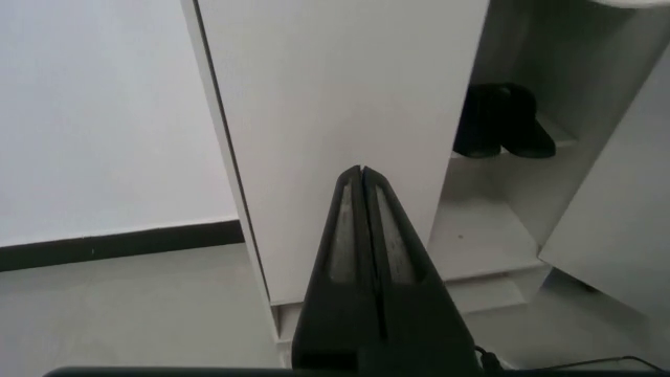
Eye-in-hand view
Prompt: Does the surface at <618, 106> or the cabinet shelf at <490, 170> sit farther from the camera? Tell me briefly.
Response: The cabinet shelf at <490, 170> is further.

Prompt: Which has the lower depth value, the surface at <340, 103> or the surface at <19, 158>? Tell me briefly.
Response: It looks like the surface at <340, 103> is nearer.

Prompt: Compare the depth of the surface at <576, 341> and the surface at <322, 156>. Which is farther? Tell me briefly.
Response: The surface at <576, 341> is farther.

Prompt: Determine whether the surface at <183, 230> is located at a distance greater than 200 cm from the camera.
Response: no

